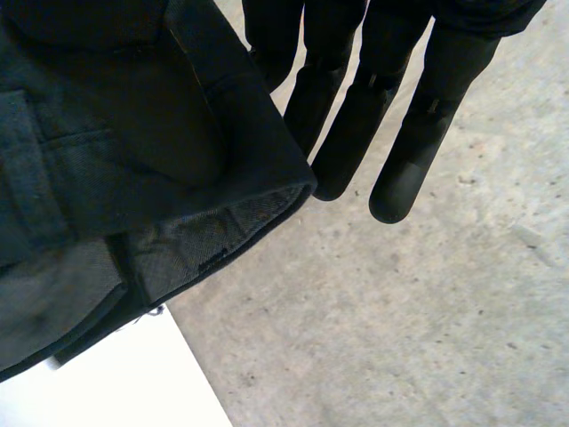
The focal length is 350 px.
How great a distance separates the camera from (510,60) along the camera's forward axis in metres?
0.560

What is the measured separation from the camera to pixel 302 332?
600mm

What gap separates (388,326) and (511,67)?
460mm

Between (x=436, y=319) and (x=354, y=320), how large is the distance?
12.5cm

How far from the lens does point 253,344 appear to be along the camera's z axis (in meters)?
0.627

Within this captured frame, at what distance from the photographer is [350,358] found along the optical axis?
0.565 metres

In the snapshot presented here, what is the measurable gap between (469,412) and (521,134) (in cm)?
42.3

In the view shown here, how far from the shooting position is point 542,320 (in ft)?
1.583

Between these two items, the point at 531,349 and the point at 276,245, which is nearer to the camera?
the point at 531,349

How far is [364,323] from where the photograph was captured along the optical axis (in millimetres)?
568

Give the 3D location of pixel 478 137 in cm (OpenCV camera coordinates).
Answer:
(32.1, -11.9, 56.5)

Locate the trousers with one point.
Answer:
(113, 135)

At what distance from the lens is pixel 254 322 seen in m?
0.634

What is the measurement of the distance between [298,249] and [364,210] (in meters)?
0.136

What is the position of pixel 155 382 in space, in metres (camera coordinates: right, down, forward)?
(-0.194, 0.264, 0.533)

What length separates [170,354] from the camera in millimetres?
607
